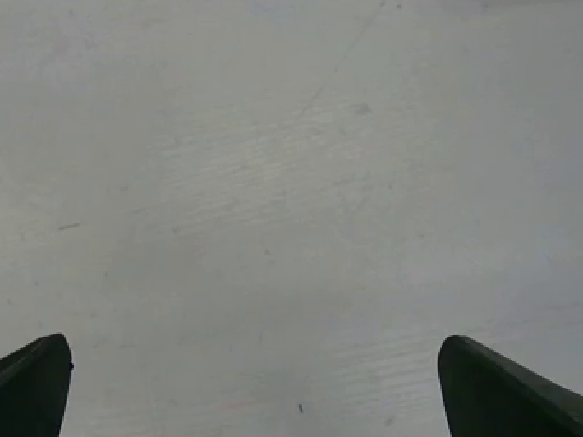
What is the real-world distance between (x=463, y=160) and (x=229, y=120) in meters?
0.11

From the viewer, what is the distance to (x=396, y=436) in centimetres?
30.7

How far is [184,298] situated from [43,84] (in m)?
0.12

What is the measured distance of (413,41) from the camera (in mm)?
312

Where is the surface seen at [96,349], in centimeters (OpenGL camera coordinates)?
(-9.4, -6.3, -30.3)

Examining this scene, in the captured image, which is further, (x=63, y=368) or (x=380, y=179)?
(x=380, y=179)

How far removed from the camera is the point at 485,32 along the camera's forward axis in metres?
0.31

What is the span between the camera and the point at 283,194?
30.8 cm

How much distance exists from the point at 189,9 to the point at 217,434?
0.20 m

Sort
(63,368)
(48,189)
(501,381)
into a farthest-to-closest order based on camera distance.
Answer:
(48,189)
(63,368)
(501,381)

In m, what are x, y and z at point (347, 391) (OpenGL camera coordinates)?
(0.027, -0.083, -0.306)

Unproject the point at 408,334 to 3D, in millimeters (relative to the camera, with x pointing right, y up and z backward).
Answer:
(55, -55, -308)

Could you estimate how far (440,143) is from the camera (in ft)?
1.02

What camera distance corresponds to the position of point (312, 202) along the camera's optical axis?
30.8 centimetres

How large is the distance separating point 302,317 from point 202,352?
5.1 cm

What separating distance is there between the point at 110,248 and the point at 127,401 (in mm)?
74

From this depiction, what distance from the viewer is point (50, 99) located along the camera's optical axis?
30.6cm

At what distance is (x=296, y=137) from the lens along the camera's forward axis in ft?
1.01

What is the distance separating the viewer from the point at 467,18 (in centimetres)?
31.3

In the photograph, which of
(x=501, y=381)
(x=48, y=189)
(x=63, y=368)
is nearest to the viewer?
(x=501, y=381)

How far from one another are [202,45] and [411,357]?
178mm

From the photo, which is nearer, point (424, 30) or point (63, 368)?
point (63, 368)
